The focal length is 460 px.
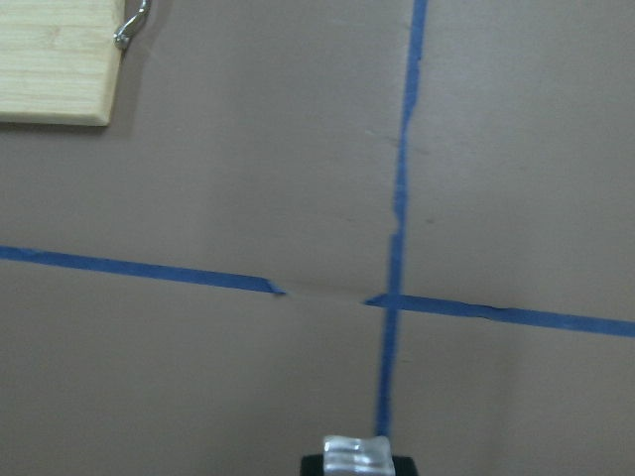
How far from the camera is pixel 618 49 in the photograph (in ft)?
1.07

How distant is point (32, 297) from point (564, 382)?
368 millimetres

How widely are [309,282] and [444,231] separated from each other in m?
0.10

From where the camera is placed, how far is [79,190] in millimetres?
343

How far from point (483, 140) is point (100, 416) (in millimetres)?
326

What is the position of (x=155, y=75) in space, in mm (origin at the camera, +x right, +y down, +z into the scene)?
(-126, -124, 354)

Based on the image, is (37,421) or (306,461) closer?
(306,461)

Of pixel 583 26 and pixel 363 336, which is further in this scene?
pixel 583 26

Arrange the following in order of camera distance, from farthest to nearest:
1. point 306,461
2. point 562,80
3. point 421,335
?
point 562,80, point 421,335, point 306,461

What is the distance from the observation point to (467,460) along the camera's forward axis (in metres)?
0.29

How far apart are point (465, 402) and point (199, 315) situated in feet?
0.61

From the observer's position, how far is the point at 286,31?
0.35 m

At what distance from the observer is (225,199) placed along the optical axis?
1.087ft

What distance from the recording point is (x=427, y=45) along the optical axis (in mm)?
339

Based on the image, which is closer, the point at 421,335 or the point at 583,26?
the point at 421,335

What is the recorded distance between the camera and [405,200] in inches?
12.57

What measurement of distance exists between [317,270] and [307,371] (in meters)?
0.07

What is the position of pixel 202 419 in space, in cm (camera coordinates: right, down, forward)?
(-7.7, 12.2, 30.6)

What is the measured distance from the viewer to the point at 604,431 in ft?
0.93

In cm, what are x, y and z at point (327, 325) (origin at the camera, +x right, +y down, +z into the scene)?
(0.6, 6.0, 30.9)

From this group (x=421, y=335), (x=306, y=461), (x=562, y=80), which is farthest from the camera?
(x=562, y=80)

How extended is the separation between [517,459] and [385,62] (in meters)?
0.28

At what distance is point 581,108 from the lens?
1.049 ft
